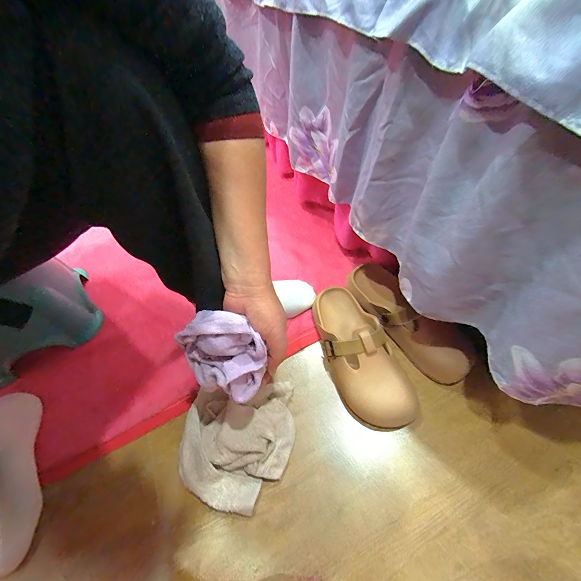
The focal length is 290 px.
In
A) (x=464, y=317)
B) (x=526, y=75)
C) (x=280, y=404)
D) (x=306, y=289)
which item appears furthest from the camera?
(x=306, y=289)

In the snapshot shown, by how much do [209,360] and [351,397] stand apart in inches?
9.16

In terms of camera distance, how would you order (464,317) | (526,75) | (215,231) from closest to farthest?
(526,75)
(215,231)
(464,317)

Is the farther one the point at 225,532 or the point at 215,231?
the point at 225,532

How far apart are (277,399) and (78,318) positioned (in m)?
0.399

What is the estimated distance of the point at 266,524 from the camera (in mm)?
390

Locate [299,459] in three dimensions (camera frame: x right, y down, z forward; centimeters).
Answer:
(1.4, 25.5, 43.7)

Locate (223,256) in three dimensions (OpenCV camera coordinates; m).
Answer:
(-0.078, -0.039, 0.337)

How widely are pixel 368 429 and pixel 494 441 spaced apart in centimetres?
18.1

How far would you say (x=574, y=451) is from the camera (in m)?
0.402

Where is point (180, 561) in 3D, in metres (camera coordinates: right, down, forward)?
(-0.143, 0.352, 0.377)

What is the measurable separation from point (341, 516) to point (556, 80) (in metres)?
0.498

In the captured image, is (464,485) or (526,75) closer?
(526,75)

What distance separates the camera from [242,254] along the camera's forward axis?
0.328m

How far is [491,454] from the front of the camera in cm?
41.8

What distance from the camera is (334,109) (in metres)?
0.478

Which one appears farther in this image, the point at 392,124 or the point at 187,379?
the point at 187,379

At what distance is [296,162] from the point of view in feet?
1.972

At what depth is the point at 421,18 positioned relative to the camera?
0.841ft

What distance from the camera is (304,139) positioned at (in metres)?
0.554

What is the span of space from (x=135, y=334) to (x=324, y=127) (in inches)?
20.53

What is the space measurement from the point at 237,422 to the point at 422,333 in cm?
32.2

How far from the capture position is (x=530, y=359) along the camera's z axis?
290mm
